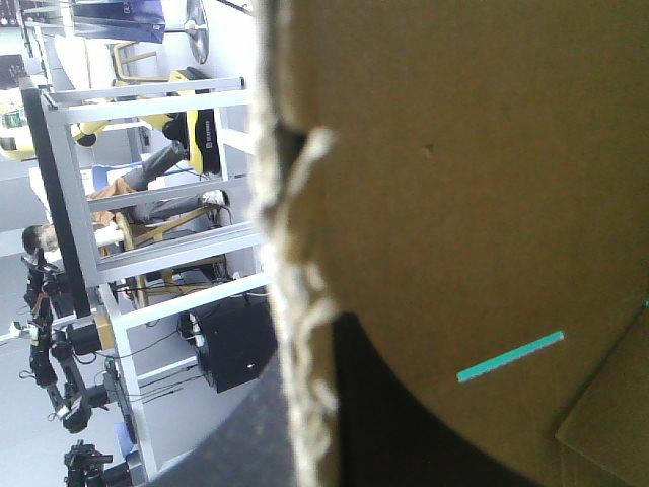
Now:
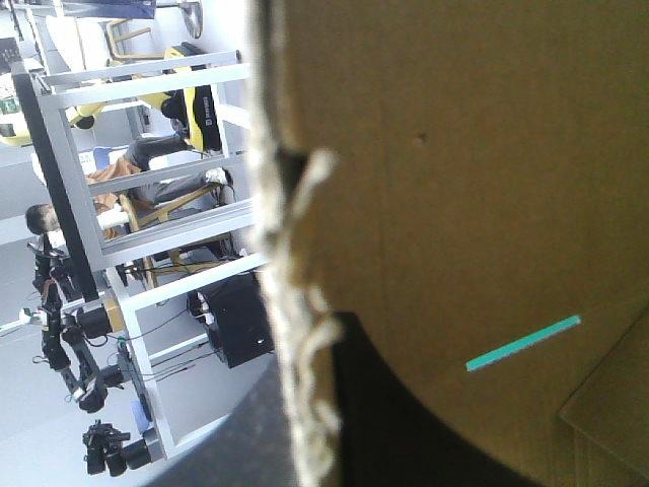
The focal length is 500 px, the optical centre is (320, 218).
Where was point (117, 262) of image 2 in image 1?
[110, 279]
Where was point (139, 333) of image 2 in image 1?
[129, 352]
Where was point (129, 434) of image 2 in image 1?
[111, 457]
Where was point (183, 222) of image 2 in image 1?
[177, 242]
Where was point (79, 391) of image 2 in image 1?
[64, 409]
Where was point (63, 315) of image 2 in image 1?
[53, 330]
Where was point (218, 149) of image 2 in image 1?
[217, 172]
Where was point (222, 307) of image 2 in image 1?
[213, 330]
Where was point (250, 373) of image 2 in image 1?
[238, 399]
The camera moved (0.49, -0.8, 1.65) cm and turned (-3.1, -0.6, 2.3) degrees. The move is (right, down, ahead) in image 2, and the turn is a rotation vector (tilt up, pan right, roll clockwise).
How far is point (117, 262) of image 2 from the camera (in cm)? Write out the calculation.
In image 1: (110, 279)
Lens distortion: small
Without the rotation = (110, 279) rotated by (3.1, 0.6, -2.3) degrees = (119, 260)
Parallax in x = 119 - 117 = 2 px, too small to triangulate
Depth by eye ≈ 152.1 cm
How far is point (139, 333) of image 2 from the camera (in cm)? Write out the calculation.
In image 1: (129, 352)
Lens distortion: small
Without the rotation = (129, 352) rotated by (3.1, 0.6, -2.3) degrees = (142, 330)
Parallax in x = 142 - 139 = 3 px, too small to triangulate
Depth by eye ≈ 160.2 cm
